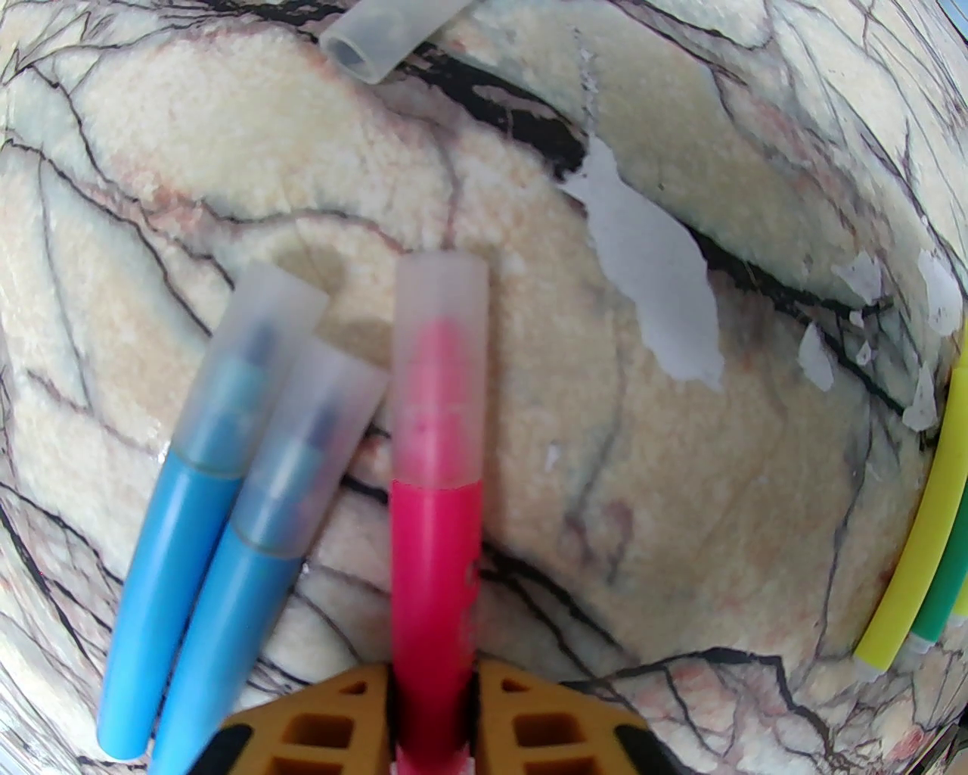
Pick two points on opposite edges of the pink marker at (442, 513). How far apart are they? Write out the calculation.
Real size ≈ 1.5 cm
Endpoints: (390, 512), (482, 515)
Size in pixels = √((482 - 390)² + (515 - 512)²) = 92 px
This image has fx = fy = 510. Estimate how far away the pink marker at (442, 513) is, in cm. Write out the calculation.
Distance = focal length × real size / size in pixels = 510 × 1.5 / 92 = 8.3 cm
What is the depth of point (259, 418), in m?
0.08
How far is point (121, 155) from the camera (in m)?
0.09
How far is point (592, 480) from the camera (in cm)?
9.0
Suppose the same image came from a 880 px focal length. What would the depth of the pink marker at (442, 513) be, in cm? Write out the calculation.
Distance = focal length × real size / size in pixels = 880 × 1.5 / 92 = 14.3 cm
